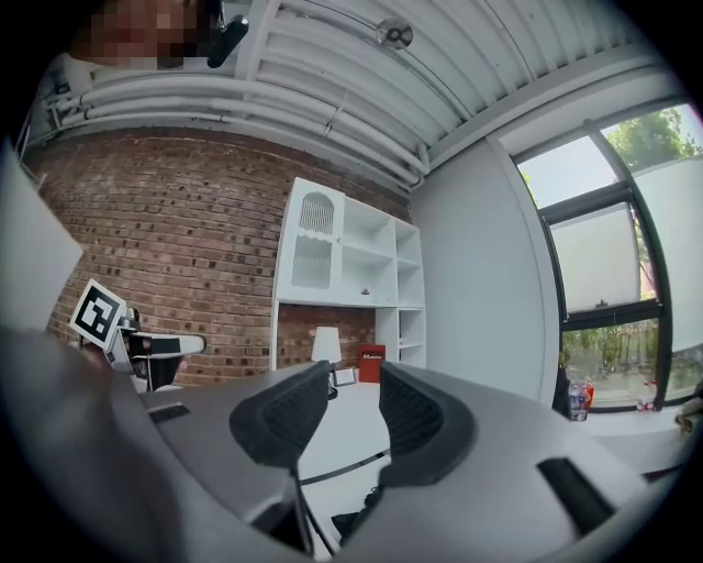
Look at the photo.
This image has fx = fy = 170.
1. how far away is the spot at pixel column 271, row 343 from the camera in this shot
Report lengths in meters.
approx. 0.654 meters
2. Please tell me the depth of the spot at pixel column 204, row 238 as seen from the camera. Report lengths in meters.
approx. 0.796 meters
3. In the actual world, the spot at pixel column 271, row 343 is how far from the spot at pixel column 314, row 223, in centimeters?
approx. 61.7 centimeters
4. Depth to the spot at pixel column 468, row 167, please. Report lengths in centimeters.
approx. 121.9 centimeters
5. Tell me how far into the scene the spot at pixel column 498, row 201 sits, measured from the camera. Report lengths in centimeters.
approx. 100.1 centimeters
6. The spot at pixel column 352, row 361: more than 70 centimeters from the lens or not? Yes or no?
yes
